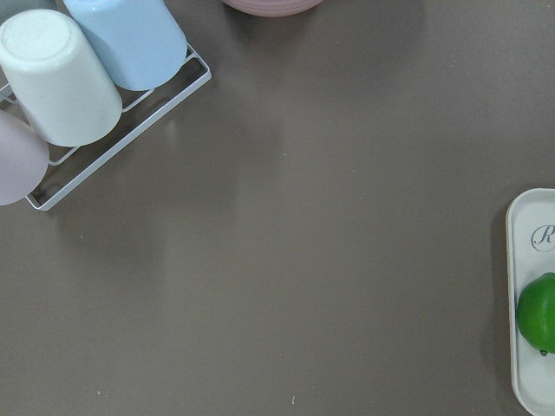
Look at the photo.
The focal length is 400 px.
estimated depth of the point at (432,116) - 42.5cm
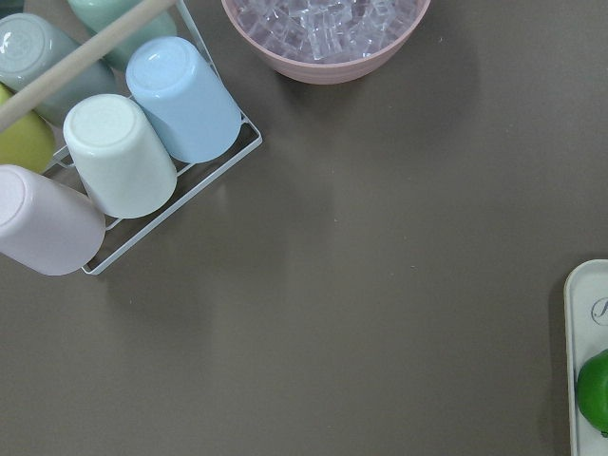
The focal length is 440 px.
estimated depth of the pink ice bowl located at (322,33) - 41.6cm
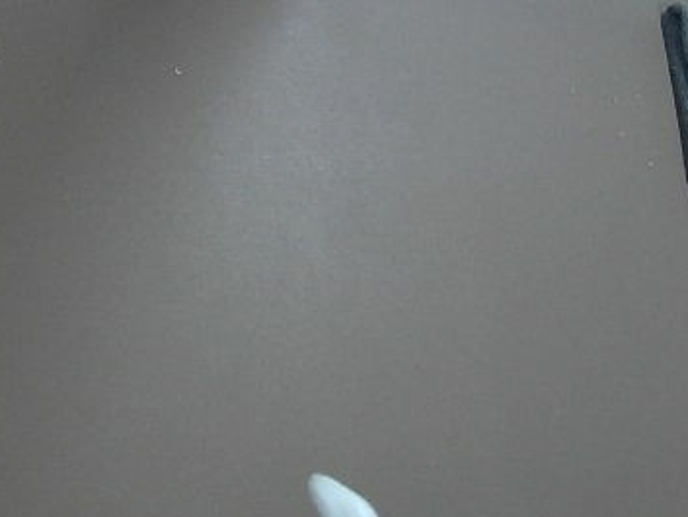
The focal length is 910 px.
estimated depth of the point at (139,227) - 36.6cm
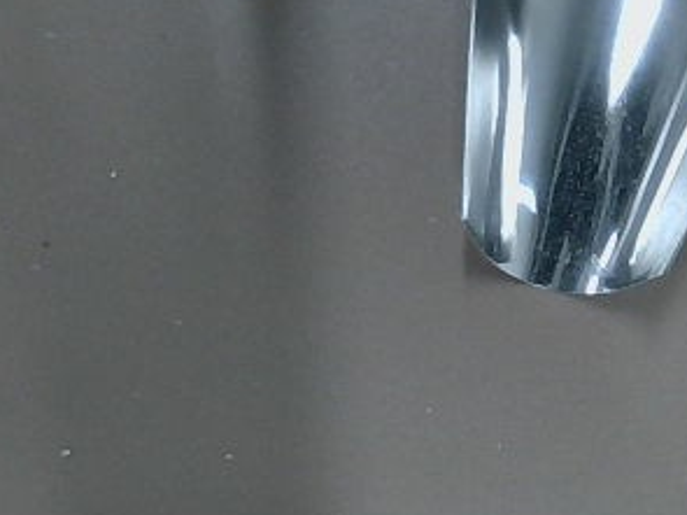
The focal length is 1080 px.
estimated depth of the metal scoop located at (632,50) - 33.8cm
